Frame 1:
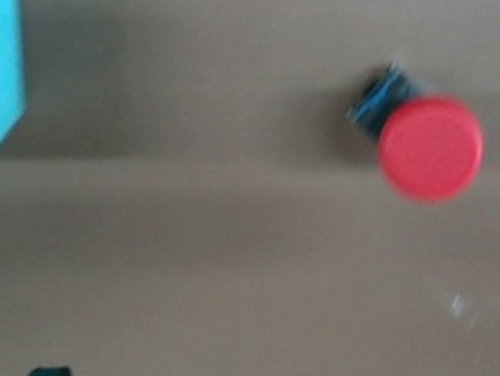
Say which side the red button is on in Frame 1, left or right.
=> Right.
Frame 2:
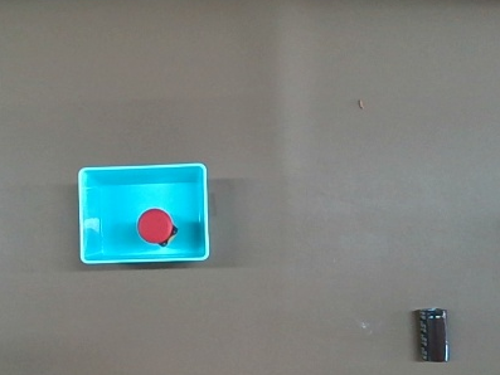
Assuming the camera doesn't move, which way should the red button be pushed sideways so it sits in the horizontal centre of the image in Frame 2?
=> Right.
